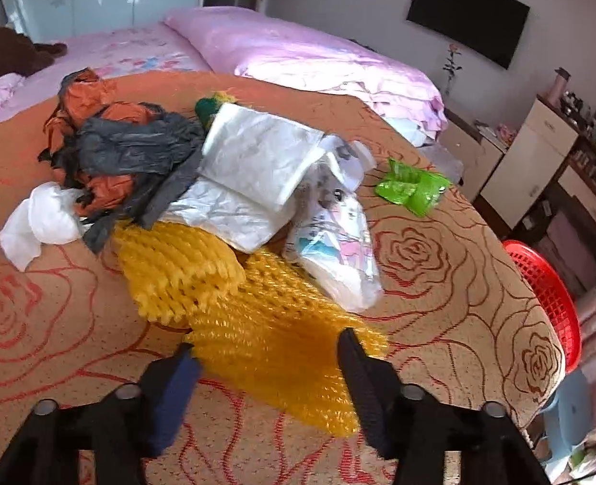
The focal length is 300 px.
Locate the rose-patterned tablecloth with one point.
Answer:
(5, 327)

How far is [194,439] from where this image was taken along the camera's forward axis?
3.62 inches

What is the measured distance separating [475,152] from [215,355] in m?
1.75

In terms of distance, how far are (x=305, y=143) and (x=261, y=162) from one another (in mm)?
23

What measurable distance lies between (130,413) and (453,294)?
0.643ft

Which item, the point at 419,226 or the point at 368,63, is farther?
the point at 368,63

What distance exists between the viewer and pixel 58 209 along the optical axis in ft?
0.34

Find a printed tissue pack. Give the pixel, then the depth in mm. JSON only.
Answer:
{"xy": [341, 241], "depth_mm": 128}

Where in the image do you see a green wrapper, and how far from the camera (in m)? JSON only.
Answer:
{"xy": [410, 186], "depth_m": 0.225}

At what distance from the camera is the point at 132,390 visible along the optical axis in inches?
2.61

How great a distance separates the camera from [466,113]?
61.23 inches

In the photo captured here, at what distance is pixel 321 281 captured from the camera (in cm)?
13.1

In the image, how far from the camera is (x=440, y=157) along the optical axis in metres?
1.10

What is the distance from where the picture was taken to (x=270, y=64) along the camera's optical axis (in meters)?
0.60

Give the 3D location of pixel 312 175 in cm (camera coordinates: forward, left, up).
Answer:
(13.7, -0.7, 3.1)

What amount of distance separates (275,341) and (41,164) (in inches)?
9.13

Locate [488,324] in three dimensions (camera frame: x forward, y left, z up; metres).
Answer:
(0.173, -0.137, -0.054)

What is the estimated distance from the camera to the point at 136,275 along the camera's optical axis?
10.3cm

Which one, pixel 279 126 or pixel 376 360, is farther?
pixel 279 126

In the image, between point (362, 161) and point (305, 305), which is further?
point (362, 161)
